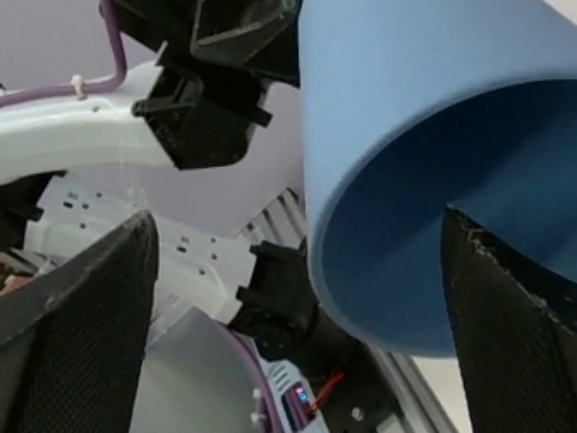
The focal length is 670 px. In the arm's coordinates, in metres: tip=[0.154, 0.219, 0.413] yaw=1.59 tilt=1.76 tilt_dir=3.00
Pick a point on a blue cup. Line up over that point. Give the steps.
Blue cup: pixel (452, 93)
Where the gripper would land: (332, 260)
Offset right in the image ≈ 0.047 m
Offset up in the image ≈ -0.011 m (as if seen from straight overhead; perspective puts the point's pixel above the landing spot)
Image right, in the arm's axes = (cos(yaw), sin(yaw)) = (cos(1.59), sin(1.59)) = (-0.019, 1.000)
Image up, in the arm's axes = (-sin(yaw), cos(yaw)) = (-1.000, -0.019)
Move = offset right · image right + offset up · image up = 0.047 · (-0.019, 1.000) + (-0.011) · (-1.000, -0.019) = (0.010, 0.047) m
Goal = tip + move = (0.154, 0.219) + (0.010, 0.047) = (0.164, 0.266) m
Distance to move = √(0.010² + 0.047²) = 0.048 m
Lined up before moving (within 0.02 m)? 0.048 ≥ 0.02, so no
